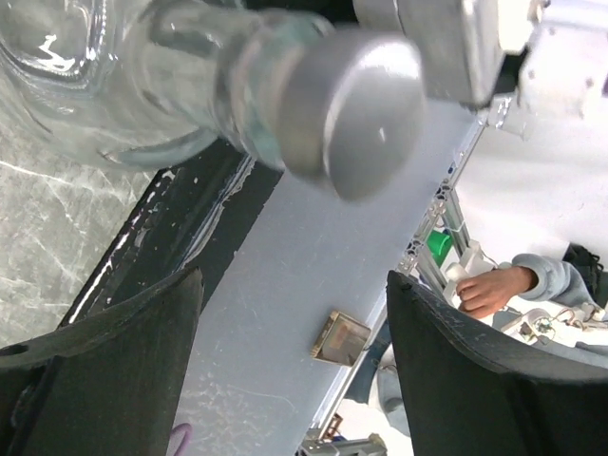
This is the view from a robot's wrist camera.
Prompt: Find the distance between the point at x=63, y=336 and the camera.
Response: 8.5 centimeters

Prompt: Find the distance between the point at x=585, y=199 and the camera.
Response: 170.6 centimeters

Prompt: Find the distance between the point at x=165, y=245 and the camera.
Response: 34.8 centimeters

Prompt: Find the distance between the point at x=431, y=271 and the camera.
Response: 87.3 centimeters

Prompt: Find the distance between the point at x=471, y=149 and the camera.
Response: 83.7 centimeters

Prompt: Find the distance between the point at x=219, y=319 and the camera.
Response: 42.7 centimeters

